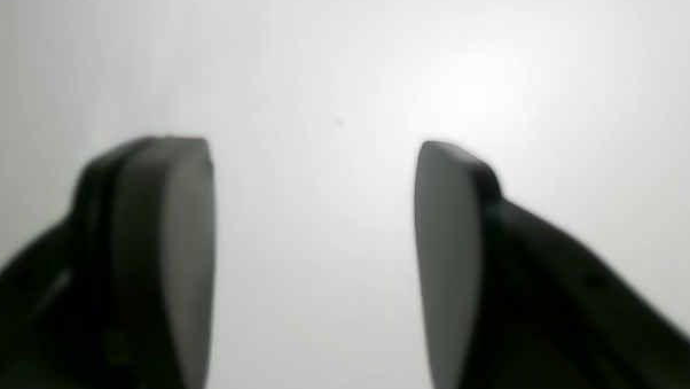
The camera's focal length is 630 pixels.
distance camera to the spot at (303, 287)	9.2 in
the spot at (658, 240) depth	12.9 in
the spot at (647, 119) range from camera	13.3 in
